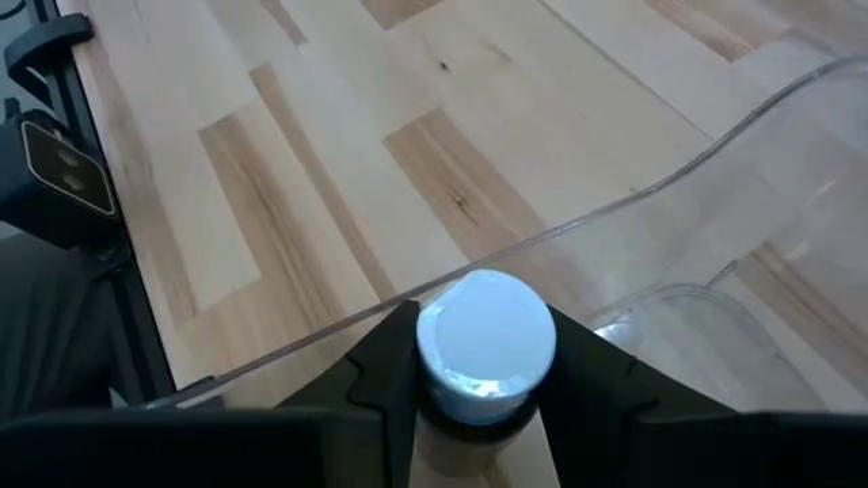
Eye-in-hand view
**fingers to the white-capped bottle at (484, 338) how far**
2.6 cm

